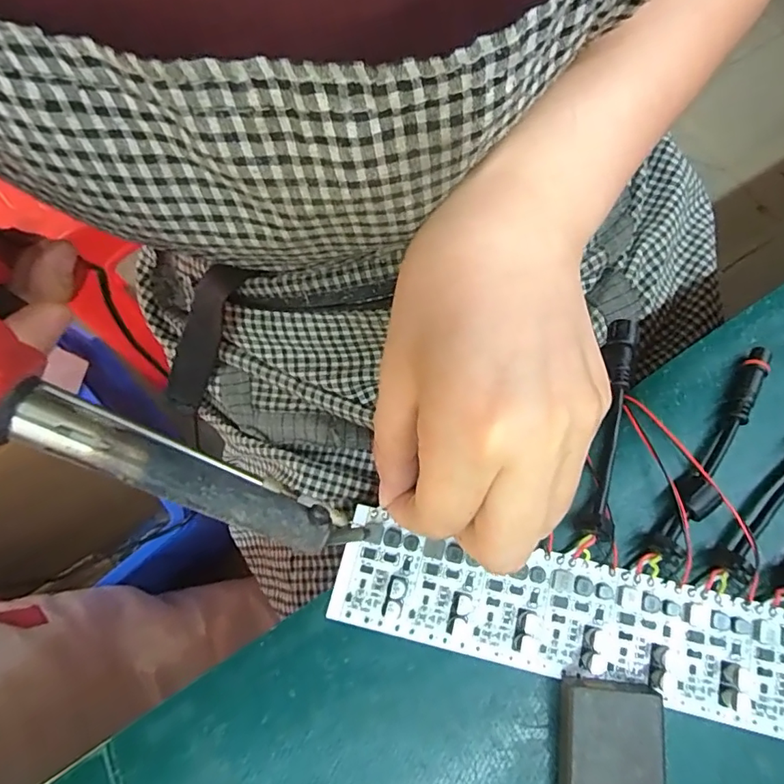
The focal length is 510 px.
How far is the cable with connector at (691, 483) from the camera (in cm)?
19.4
